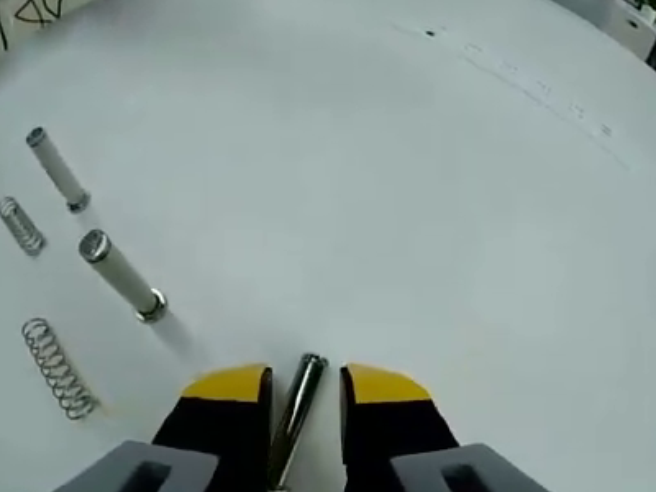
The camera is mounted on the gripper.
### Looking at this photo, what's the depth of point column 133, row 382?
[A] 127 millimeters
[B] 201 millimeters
A

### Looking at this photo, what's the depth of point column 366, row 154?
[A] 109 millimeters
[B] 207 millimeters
B

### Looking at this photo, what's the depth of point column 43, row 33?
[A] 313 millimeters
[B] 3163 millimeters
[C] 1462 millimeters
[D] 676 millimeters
A

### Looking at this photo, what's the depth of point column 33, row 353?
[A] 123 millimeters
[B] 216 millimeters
A

